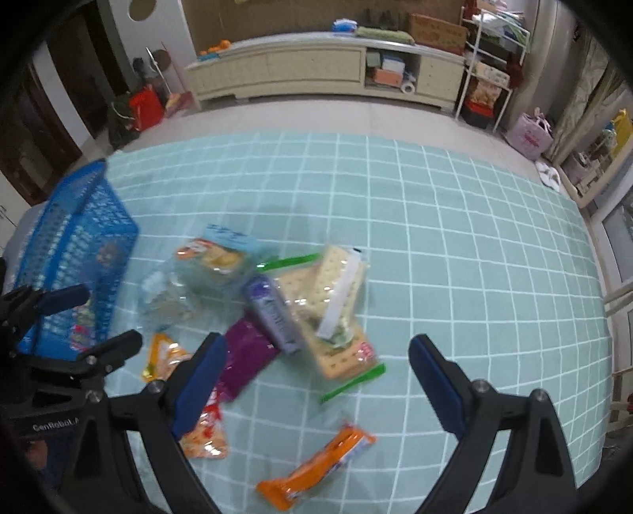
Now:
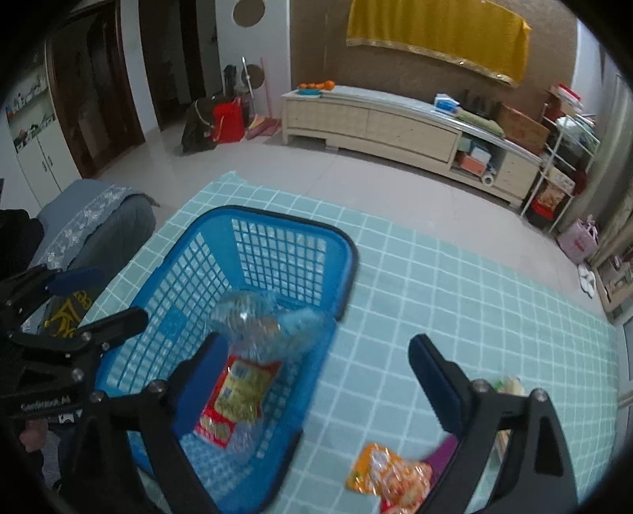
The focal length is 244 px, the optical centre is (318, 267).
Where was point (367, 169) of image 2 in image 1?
[278, 108]
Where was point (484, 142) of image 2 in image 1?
[394, 52]
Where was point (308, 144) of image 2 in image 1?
[221, 103]
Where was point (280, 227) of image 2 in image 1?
[87, 172]
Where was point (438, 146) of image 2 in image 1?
[345, 68]
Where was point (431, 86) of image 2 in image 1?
[331, 15]
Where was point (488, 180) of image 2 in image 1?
[408, 88]
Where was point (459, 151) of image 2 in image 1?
[369, 67]
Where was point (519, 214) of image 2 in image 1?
[454, 116]
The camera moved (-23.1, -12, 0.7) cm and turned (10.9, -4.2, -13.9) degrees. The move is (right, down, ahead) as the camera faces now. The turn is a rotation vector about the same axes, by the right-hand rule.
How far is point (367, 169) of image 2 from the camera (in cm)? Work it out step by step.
Match in image 1: (278, 108)
Lens distortion: too large to triangulate
Depth ≈ 132.2 cm
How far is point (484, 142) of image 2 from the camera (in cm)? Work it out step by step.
Match in image 1: (394, 52)
Lens distortion: too large to triangulate
Depth ≈ 106.0 cm
